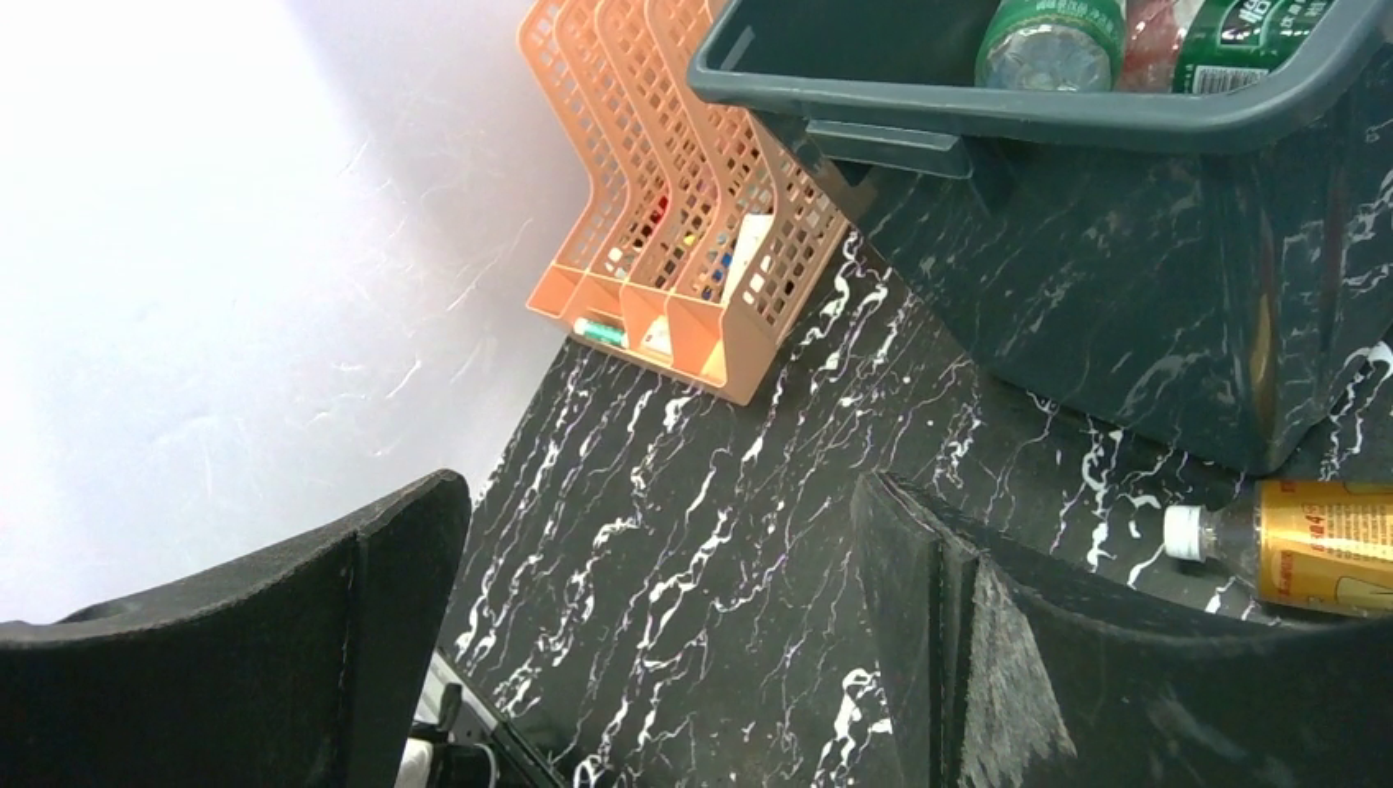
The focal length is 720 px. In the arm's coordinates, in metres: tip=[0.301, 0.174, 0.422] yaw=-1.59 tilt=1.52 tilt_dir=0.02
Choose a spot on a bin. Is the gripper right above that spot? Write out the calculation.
Bin: at (1139, 238)
Going straight down, the gripper lands at: (1103, 749)
Gap right in the image ≈ 0.111 m
Gap up in the image ≈ 0.127 m
Image right, in the arm's axes = (cos(yaw), sin(yaw)) = (cos(-1.59), sin(-1.59)) = (-0.019, -1.000)
Image up, in the arm's axes = (-sin(yaw), cos(yaw)) = (1.000, -0.019)
Move = gap right * image right + gap up * image up = 0.111 * (-0.019, -1.000) + 0.127 * (1.000, -0.019) = (0.125, -0.113) m
New position = tip + move = (0.301, 0.174) + (0.125, -0.113) = (0.426, 0.061) m
Distance to move = sqrt(0.125^2 + (-0.113)^2) = 0.169 m
Lined up (within 0.02 m)? 0.169 >= 0.02, so no
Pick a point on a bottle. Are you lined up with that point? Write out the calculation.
Bottle: at (1298, 537)
Going straight down, the gripper lands at: (1103, 749)
Gap right in the image ≈ 0.129 m
Gap up in the image ≈ 0.072 m
Image right, in the arm's axes = (cos(yaw), sin(yaw)) = (cos(-1.59), sin(-1.59)) = (-0.019, -1.000)
Image up, in the arm's axes = (-sin(yaw), cos(yaw)) = (1.000, -0.019)
Move = gap right * image right + gap up * image up = 0.129 * (-0.019, -1.000) + 0.072 * (1.000, -0.019) = (0.070, -0.130) m
New position = tip + move = (0.301, 0.174) + (0.070, -0.130) = (0.371, 0.044) m
Distance to move = sqrt(0.070^2 + (-0.130)^2) = 0.148 m
Lined up (within 0.02 m)? 0.148 >= 0.02, so no
